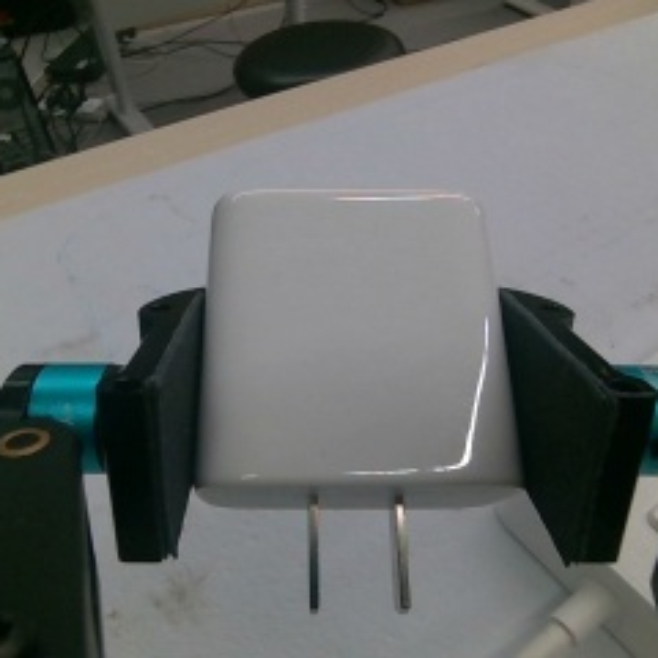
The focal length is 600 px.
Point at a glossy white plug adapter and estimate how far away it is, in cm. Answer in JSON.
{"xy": [357, 412], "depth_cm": 7.7}
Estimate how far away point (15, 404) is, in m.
0.071
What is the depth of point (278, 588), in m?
0.203
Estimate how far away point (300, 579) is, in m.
0.204
